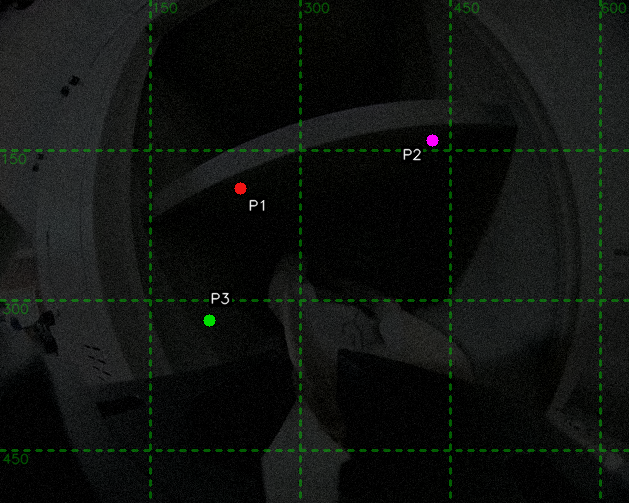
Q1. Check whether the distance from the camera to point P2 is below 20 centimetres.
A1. Yes.

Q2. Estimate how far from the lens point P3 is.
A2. 17.8 centimetres.

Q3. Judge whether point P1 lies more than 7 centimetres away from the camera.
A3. Yes.

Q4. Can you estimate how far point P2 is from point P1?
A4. 18.1 centimetres.

